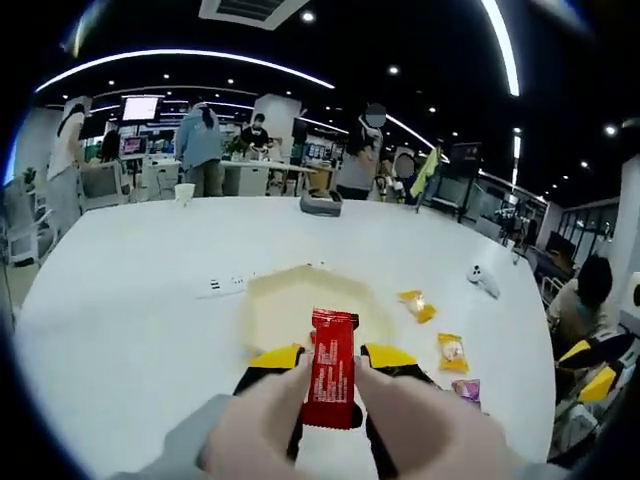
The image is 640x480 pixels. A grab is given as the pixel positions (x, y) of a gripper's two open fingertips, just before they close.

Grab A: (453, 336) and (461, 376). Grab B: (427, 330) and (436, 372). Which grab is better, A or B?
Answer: A

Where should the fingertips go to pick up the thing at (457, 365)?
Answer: [[427, 337], [466, 356]]

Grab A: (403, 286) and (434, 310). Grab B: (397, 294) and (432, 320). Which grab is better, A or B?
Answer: B

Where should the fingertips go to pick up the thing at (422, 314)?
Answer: [[407, 317], [439, 311]]

